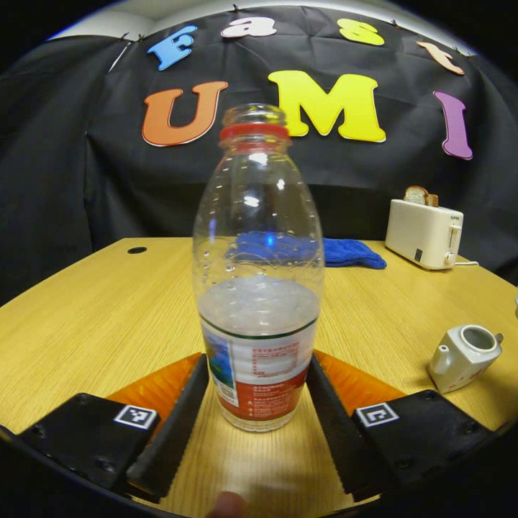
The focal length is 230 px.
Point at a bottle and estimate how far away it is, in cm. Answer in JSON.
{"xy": [259, 257], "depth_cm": 8.3}
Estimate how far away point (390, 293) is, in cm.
33.0
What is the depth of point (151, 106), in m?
0.528
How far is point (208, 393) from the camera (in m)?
0.161
